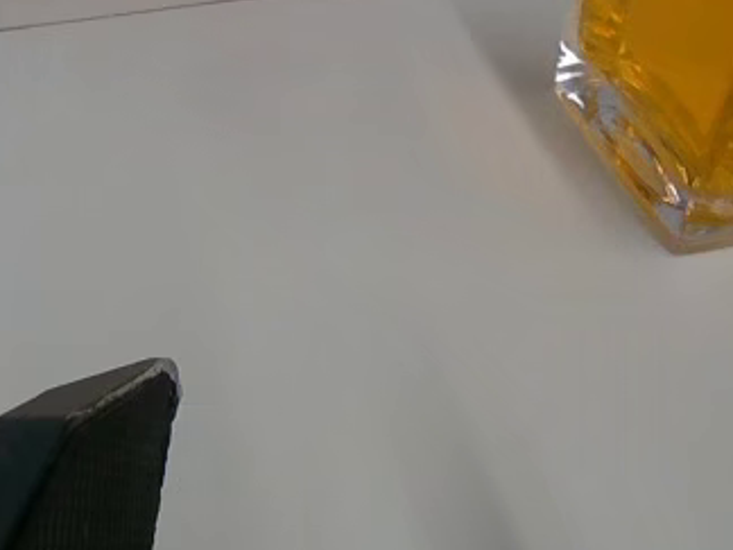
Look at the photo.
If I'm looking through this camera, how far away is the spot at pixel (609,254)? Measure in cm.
23.0 centimetres
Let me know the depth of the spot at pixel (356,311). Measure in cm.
21.7 centimetres
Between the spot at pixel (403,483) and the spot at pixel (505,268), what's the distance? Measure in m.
0.071 metres
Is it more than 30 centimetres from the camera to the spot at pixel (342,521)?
No
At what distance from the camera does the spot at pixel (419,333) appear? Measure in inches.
8.3 inches
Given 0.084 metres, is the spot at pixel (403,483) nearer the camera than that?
No
